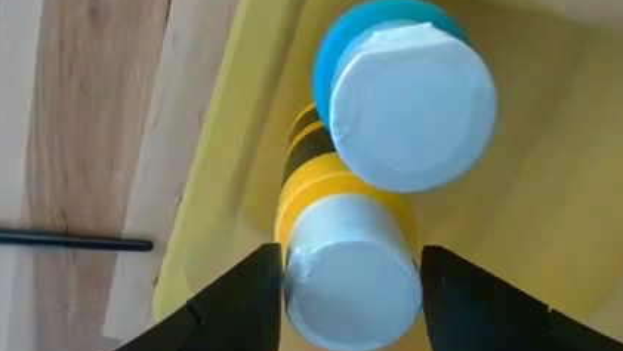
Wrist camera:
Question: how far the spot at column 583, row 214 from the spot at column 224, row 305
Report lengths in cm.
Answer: 17.2 cm

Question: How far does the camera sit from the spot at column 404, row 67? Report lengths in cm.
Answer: 7.5 cm

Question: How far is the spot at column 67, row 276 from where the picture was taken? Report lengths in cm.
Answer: 21.4 cm

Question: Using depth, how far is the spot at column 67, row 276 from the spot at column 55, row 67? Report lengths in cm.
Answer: 9.4 cm

